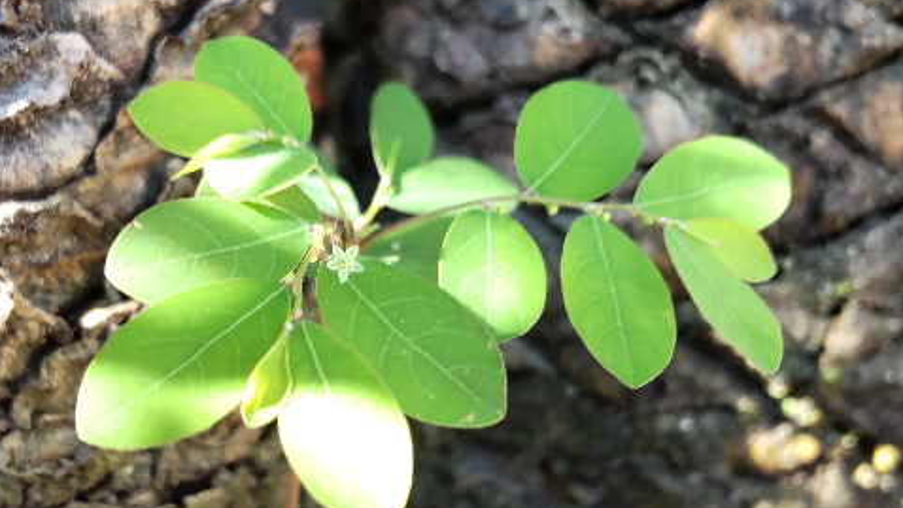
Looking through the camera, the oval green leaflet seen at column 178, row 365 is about 150 mm away.
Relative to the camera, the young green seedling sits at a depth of 158 mm.
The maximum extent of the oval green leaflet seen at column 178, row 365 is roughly 26 mm.
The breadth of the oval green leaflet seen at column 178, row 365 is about 14 mm.
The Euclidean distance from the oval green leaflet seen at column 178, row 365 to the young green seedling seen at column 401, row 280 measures 26 mm.
